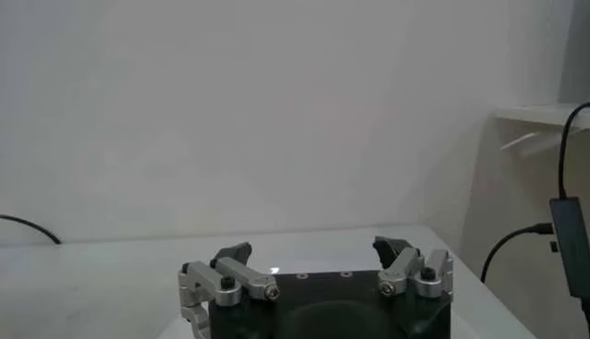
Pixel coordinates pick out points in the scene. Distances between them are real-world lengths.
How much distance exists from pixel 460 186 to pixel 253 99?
41.5 centimetres

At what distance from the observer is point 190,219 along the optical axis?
1.937ft

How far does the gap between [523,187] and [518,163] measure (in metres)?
0.042

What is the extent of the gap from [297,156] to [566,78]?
18.70 inches

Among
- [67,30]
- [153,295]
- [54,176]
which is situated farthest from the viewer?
[54,176]

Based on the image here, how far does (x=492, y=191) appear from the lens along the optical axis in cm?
55.8

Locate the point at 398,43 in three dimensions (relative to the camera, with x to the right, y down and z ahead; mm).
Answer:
(168, -204, 495)

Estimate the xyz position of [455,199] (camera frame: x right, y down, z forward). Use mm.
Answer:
(308, 57, 578)

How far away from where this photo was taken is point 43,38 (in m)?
0.493

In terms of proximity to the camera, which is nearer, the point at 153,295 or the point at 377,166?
the point at 153,295

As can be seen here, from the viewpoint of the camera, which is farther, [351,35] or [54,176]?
[54,176]

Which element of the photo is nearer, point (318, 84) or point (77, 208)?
point (318, 84)

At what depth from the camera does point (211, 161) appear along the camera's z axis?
55.6 centimetres

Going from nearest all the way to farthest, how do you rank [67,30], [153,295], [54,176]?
[153,295], [67,30], [54,176]

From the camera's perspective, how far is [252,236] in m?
0.592

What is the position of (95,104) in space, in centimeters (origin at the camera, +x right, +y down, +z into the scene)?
(-34.2, -11.1, 52.4)

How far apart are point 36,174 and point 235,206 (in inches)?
14.73

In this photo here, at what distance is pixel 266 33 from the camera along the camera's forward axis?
49.1 centimetres

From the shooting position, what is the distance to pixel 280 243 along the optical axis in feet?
1.818

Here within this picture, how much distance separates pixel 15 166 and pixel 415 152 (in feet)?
2.421

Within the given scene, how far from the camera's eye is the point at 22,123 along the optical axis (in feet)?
1.753

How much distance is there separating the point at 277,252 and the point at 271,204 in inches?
3.88

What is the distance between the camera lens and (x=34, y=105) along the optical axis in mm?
525
